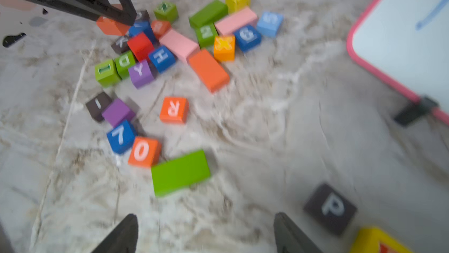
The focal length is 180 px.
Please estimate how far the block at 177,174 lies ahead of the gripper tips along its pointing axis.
Roughly 3.2in.

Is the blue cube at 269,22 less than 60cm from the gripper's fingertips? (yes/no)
yes

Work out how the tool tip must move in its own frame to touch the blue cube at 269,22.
Move the gripper 3.5in right, 3.5in up and 8.9in forward.

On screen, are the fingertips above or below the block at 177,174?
The fingertips appear below the block at 177,174 in the picture.

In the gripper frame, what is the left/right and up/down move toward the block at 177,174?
In the end effector's frame, pointing the fingers straight at the block at 177,174 calls for a shift of 1.3in left and 1.7in down.

